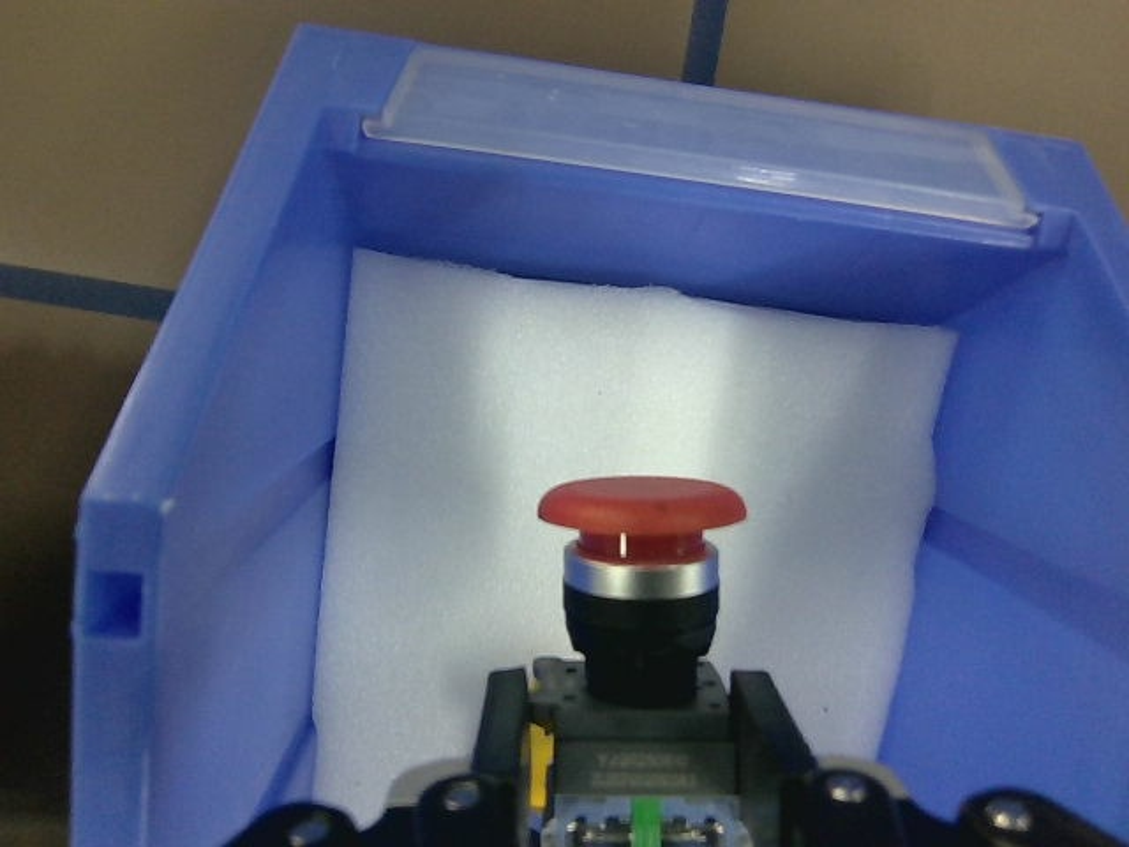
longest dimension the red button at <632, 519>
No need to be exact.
It's 4 cm long.
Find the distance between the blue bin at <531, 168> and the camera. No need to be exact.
18 cm.
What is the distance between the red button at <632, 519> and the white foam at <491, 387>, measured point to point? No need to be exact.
Just about 9 cm.
